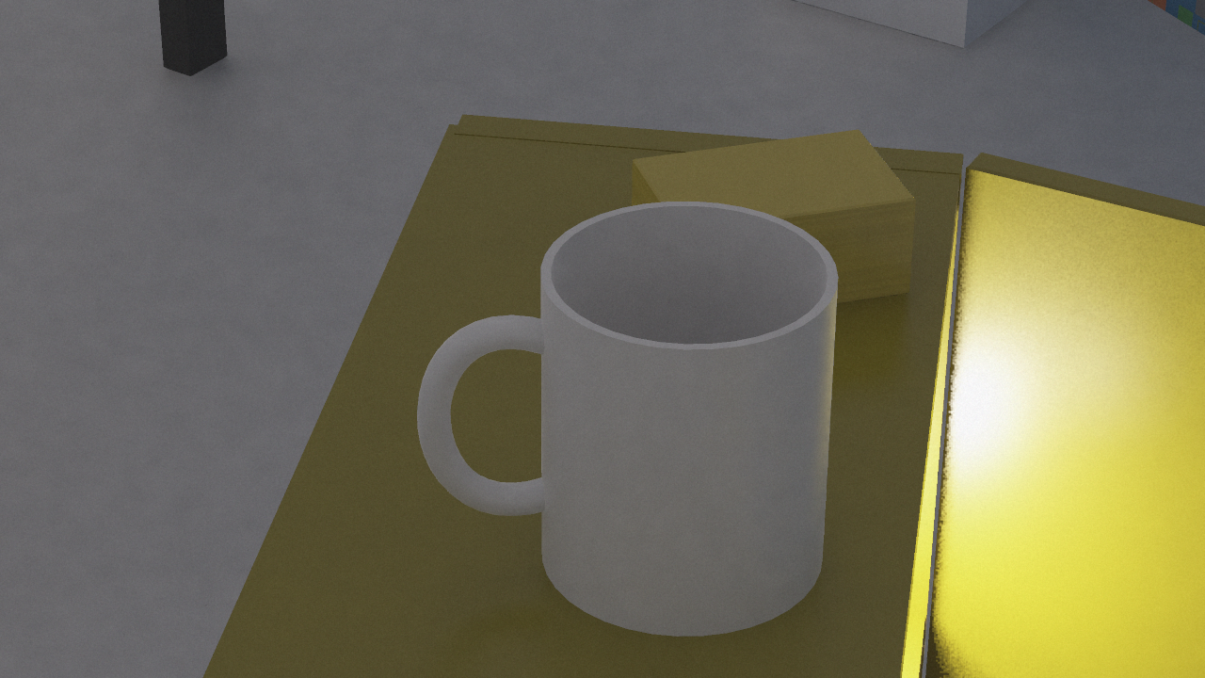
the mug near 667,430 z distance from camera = 83.6 cm
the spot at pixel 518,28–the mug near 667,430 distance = 348.0 cm
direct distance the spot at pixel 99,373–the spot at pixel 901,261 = 253.3 cm
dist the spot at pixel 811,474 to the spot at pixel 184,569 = 233.5 cm
